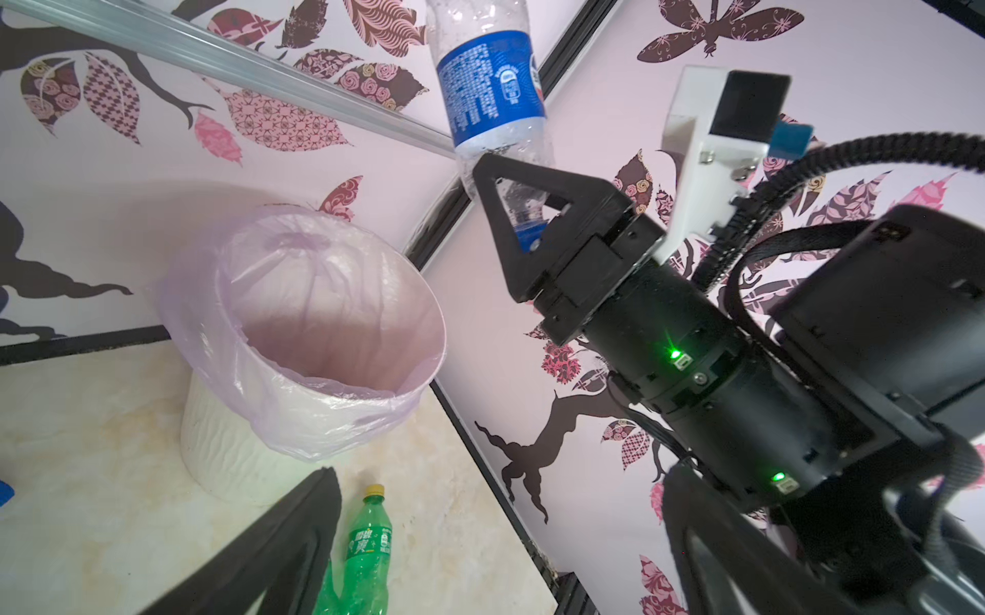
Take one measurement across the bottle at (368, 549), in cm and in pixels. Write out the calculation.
Actual span ≈ 5.7 cm
Edges: (347, 548), (390, 551)
Span in pixels = √((390 − 347)² + (551 − 548)²) = 43 px
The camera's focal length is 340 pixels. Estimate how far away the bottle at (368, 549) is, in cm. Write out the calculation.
Distance from the camera = focal length × actual span / span in pixels = 340 × 5.7 / 43 = 45.1 cm
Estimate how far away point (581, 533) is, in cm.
70.8
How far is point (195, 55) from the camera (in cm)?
31.3
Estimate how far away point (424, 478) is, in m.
0.65
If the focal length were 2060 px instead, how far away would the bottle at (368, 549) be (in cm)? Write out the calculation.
Distance from the camera = focal length × actual span / span in pixels = 2060 × 5.7 / 43 = 273.1 cm
